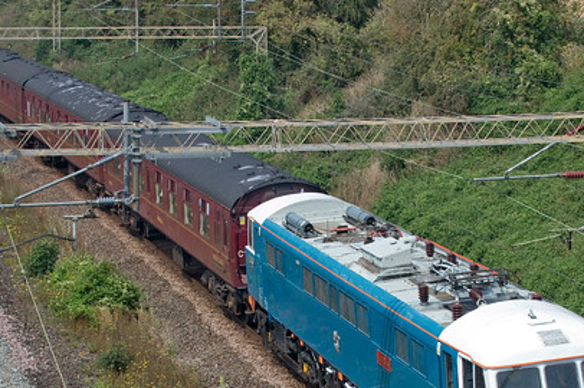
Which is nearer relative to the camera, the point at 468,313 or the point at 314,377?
the point at 468,313

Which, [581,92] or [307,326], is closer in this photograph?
[307,326]

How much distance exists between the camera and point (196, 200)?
25.9 m

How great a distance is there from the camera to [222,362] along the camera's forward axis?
22.2m

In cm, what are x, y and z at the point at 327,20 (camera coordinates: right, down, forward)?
(153, -759, 5005)

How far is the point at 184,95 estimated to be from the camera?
5523 centimetres

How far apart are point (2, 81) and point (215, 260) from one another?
76.7ft

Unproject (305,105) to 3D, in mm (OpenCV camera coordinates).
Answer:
(569, -3740, 48119)

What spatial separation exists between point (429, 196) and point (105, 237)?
975 centimetres

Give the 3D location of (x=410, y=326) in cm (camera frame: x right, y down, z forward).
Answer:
(163, 183, 1544)

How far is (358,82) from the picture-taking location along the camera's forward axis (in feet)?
149

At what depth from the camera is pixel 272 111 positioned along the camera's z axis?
4793 centimetres

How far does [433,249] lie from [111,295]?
9.40m

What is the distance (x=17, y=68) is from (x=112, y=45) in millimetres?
24096

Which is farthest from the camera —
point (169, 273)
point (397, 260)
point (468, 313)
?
point (169, 273)

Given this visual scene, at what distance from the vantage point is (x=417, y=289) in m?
16.4

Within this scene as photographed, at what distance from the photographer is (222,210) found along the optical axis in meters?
23.9

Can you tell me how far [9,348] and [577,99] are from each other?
804 inches

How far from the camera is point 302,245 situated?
64.5ft

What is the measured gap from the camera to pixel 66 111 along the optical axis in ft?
119

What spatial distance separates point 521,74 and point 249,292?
18442mm

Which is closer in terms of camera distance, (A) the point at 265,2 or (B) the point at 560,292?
(B) the point at 560,292

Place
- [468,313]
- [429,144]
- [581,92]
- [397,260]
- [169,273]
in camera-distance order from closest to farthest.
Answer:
[468,313], [397,260], [429,144], [169,273], [581,92]
